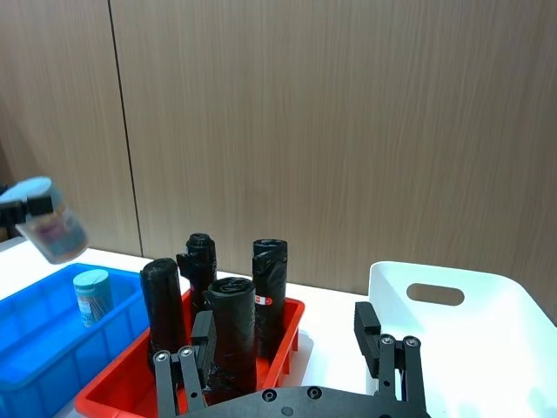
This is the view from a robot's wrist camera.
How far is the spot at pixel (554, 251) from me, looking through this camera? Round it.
0.51 m
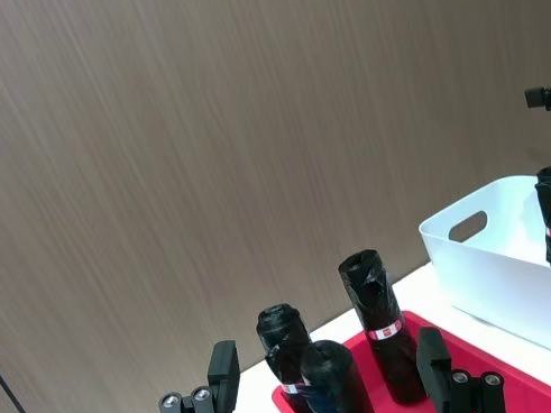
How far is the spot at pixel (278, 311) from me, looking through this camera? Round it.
0.38 m
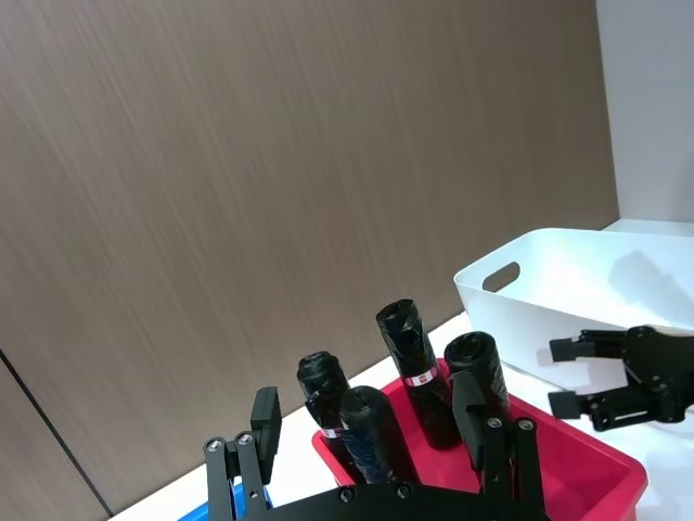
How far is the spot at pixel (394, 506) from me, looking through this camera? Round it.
0.12 m
